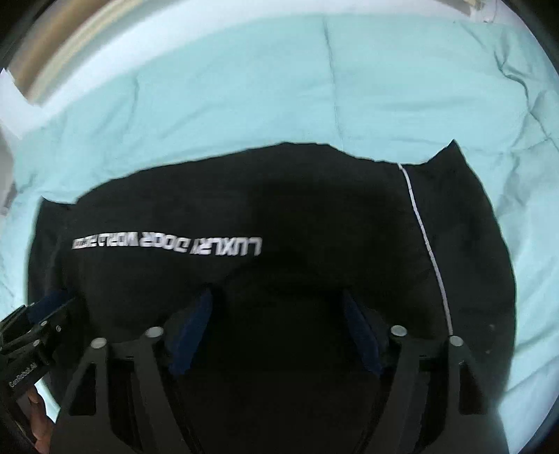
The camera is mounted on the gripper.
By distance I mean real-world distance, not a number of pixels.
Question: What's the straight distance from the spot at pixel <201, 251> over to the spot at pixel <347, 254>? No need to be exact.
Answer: 9 centimeters

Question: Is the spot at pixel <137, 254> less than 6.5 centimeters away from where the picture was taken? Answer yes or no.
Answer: no

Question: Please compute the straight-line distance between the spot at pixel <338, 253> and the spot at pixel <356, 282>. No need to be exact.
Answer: 2 centimeters

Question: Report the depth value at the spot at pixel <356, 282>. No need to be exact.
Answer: 12 centimeters

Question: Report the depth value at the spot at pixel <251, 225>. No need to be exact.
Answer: 14 centimeters

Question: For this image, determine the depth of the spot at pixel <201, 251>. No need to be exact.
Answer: 13 centimeters

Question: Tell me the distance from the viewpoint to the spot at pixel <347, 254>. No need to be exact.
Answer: 13 centimeters

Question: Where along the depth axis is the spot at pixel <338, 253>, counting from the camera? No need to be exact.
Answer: 13 centimeters

